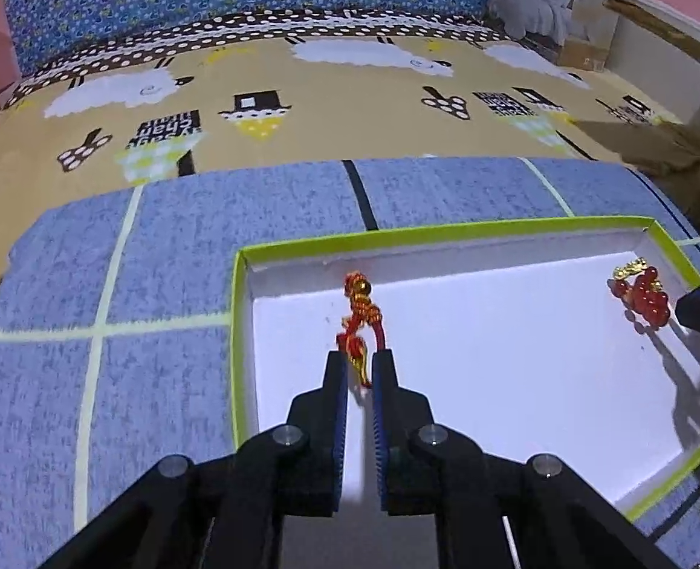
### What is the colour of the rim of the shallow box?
Yellowish green

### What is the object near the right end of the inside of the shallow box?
A cluster of red beads with a gold-coloured part

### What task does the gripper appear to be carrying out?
The gripper appears to be picking up or placing a small red and gold ornament in a shallow box.

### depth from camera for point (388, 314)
~17.9 cm

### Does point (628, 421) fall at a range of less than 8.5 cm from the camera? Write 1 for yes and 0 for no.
0

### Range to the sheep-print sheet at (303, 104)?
~49.4 cm

